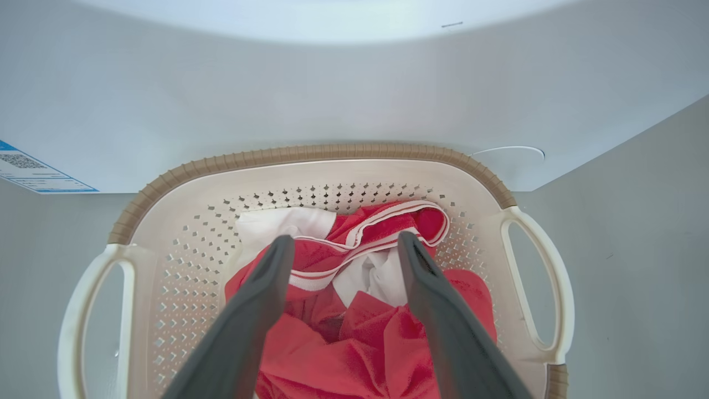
Q1. Who's closer to the camera, the round white cap seen at (x=512, y=158) or the spot at pixel (x=641, y=49)? Answer in a sentence.
A1. Of the round white cap seen at (x=512, y=158) and the spot at pixel (x=641, y=49), the lower depth value goes to the spot at pixel (x=641, y=49).

Q2. Out of the spot at pixel (x=333, y=156) and the white washing machine seen at (x=332, y=83), which one is the farther away? Answer in a sentence.
A2. Depth comparison of the spot at pixel (x=333, y=156) and the white washing machine seen at (x=332, y=83): the farther is the spot at pixel (x=333, y=156).

Q3. Would you say the cream basket seen at (x=193, y=188) sits under 17 inches away from the camera?
A3. Yes

Q4. I'd like the distance from the camera to the spot at pixel (x=502, y=47). Answer in inches. A rough figure will do. Answer in a sentence.
A4. Looking through the camera, the spot at pixel (x=502, y=47) is about 5 inches away.

